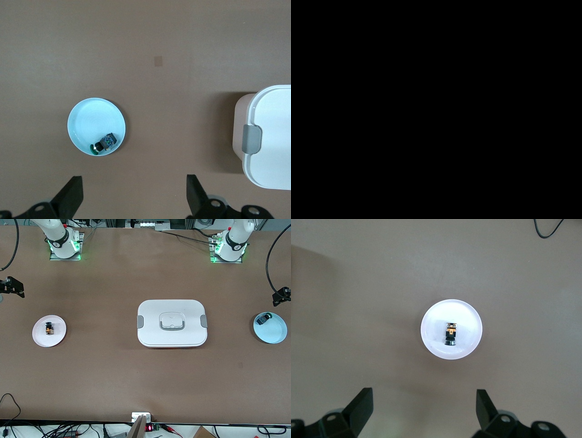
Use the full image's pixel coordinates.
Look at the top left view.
Input: I'm curious how wide the blue dish seen at (91, 118) is.
Output: 18.7 cm
